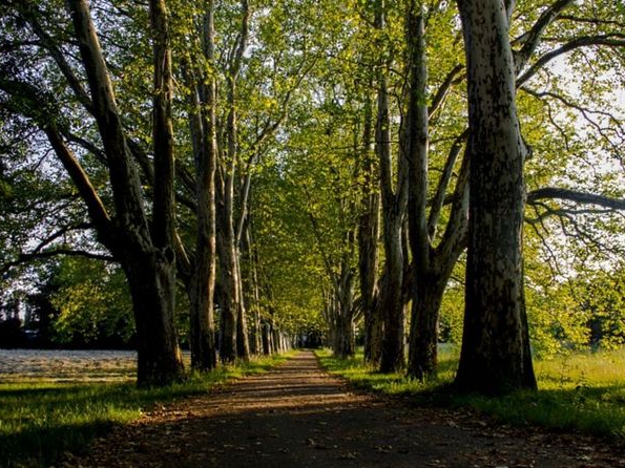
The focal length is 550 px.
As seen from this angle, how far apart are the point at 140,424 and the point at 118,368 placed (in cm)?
2605

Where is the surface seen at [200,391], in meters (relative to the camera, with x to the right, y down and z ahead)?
(-2.14, 3.01, 10.32)

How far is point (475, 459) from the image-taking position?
4.63 metres

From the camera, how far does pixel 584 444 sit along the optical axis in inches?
202

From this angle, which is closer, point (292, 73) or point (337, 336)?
point (292, 73)

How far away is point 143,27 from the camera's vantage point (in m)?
13.1

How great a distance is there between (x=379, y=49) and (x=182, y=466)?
1039 centimetres

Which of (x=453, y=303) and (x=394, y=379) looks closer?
(x=394, y=379)

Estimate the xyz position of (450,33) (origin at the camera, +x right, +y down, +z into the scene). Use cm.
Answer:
(352, -516, 1409)

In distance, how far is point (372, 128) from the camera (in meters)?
22.5

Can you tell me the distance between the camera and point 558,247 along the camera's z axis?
62.1 feet

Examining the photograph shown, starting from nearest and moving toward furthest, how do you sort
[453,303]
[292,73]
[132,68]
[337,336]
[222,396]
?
1. [222,396]
2. [132,68]
3. [292,73]
4. [453,303]
5. [337,336]

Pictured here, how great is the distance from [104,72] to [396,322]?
9226 millimetres

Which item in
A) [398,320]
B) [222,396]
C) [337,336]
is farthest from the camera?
[337,336]

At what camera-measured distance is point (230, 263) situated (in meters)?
19.7

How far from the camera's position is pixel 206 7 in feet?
49.3

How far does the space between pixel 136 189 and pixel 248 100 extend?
7952 mm

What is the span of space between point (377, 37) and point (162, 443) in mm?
10257

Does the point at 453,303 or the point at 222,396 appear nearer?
the point at 222,396

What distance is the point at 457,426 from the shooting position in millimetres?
6295

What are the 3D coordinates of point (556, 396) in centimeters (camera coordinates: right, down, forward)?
(326, 217, 740)

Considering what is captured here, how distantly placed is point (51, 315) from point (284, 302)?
22.5 meters

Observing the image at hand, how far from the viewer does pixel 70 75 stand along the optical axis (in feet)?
35.1
